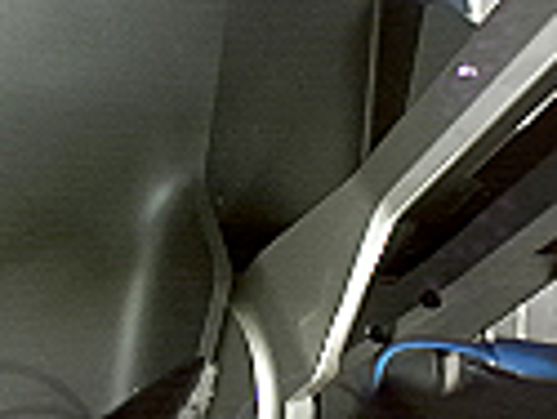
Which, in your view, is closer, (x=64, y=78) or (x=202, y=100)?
(x=64, y=78)

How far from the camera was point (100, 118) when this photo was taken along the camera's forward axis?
0.210 metres

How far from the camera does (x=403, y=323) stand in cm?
18.2

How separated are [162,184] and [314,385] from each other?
5.52 inches

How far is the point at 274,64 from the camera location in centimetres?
31.6

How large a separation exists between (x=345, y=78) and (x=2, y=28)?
0.872 ft

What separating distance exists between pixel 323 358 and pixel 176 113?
159 millimetres

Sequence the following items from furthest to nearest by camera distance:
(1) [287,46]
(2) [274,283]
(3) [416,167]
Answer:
(1) [287,46] > (2) [274,283] > (3) [416,167]

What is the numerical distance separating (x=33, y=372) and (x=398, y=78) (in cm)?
35.6

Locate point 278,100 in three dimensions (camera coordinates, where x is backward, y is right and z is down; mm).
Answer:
(-322, 0, -87)

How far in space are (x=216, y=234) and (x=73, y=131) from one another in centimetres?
9.4

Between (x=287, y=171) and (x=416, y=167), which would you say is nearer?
(x=416, y=167)

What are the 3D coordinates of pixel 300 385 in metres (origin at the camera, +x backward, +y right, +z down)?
(-0.197, 0.011, 0.088)

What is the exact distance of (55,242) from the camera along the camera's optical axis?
206 millimetres

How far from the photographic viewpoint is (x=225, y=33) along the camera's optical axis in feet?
0.947

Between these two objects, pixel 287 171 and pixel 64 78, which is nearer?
pixel 64 78

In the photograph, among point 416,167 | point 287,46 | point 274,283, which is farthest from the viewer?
point 287,46

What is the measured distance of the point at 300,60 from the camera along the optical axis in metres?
0.332

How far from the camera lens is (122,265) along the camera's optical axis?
0.228 m

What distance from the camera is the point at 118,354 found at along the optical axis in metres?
0.233

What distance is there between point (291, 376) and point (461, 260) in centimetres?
9.9

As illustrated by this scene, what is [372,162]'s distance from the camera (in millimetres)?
196

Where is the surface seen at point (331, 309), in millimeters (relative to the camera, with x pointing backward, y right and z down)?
(-194, 26, 49)
